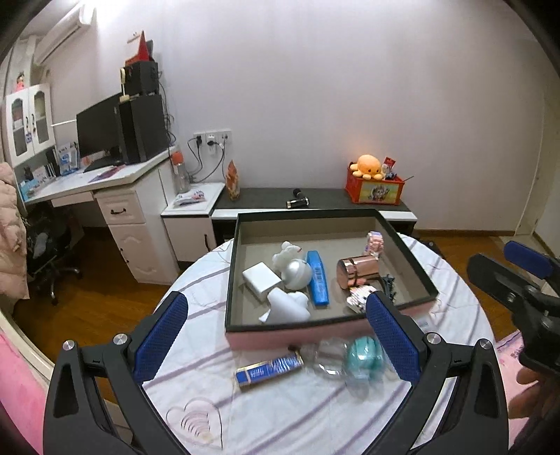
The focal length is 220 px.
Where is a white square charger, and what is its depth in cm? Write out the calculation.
Location: (261, 280)
Edges: (250, 289), (269, 268)
Size in pixels = √((269 - 250)² + (289 - 268)²) = 28 px
Physical size ≈ 4.2 cm
Distance = focal length · physical size / size in pixels = 220 · 4.2 / 28 = 33.0 cm
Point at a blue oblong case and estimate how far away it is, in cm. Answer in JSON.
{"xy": [317, 277], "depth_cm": 31.4}
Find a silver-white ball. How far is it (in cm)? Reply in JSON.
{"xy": [298, 274], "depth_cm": 29.2}
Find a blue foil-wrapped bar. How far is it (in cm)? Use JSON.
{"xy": [268, 369], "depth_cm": 20.4}
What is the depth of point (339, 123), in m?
1.147
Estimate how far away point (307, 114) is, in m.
1.130
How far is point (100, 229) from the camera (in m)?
1.654
